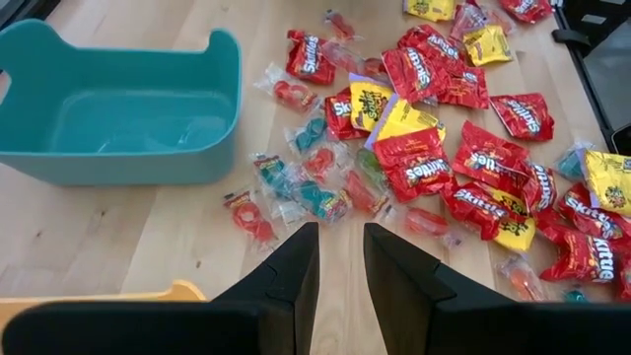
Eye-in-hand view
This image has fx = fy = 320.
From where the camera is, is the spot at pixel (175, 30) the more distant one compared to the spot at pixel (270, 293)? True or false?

True

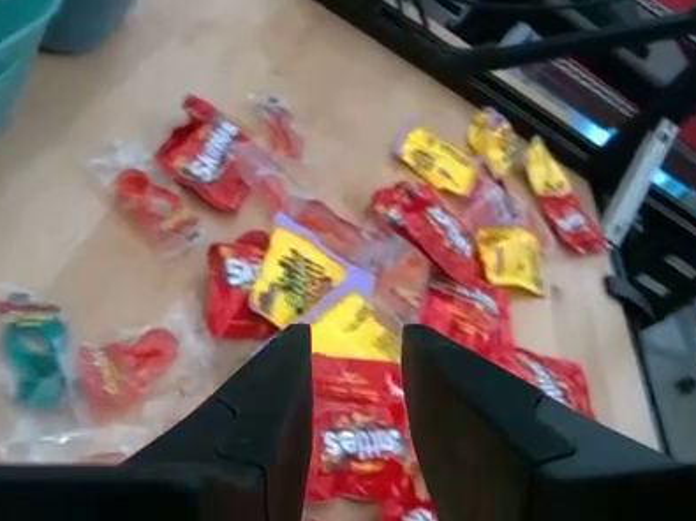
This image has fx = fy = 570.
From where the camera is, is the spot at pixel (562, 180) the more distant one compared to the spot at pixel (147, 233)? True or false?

True

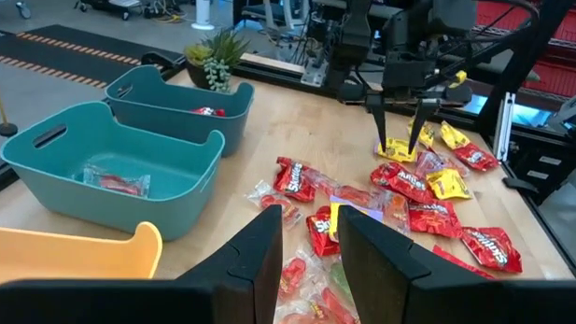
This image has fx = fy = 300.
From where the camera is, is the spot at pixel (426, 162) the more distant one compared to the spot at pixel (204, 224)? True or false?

True

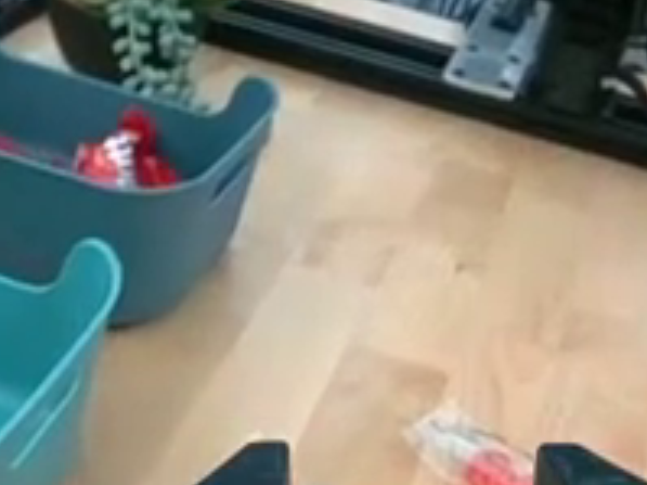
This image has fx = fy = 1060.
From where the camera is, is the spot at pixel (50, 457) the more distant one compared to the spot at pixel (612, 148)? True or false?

False

